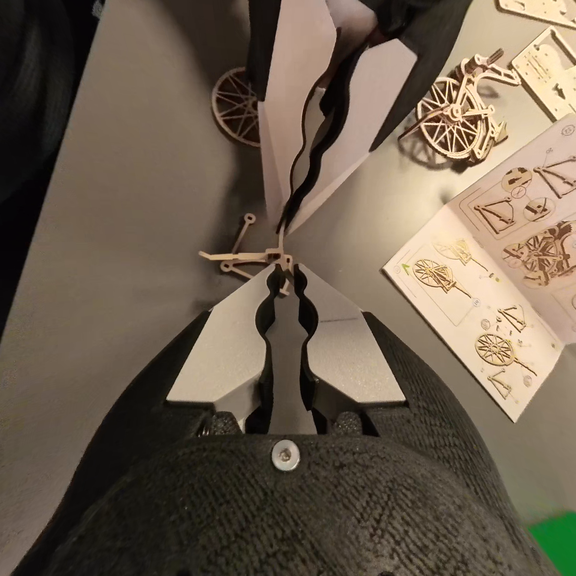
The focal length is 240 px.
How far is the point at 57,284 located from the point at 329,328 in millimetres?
163

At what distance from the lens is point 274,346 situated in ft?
0.540

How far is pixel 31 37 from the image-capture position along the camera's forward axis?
0.627 feet

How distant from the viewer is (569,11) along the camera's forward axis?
27.4 centimetres

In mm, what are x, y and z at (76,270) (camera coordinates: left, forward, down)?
(128, 146, -10)

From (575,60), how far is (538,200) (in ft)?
0.757

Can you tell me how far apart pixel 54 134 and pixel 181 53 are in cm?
15.2

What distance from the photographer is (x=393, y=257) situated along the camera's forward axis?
19.1 cm

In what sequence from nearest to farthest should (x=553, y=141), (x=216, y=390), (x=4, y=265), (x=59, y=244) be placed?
(x=216, y=390)
(x=59, y=244)
(x=553, y=141)
(x=4, y=265)

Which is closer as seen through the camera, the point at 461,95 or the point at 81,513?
the point at 81,513

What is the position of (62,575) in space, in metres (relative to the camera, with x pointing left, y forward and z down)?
(0.034, 0.037, 0.044)

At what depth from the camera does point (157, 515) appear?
0.139 feet

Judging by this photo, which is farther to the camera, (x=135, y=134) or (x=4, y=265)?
(x=4, y=265)

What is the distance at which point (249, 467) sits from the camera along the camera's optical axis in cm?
4.8

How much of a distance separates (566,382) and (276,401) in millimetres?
254

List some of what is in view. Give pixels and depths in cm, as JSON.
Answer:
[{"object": "loose spoked wheel", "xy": [237, 115], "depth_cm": 18.0}, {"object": "part-built bicycle model", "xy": [452, 118], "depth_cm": 19.9}]

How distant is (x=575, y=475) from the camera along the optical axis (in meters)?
0.198

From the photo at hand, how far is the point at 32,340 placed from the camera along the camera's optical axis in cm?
13.8
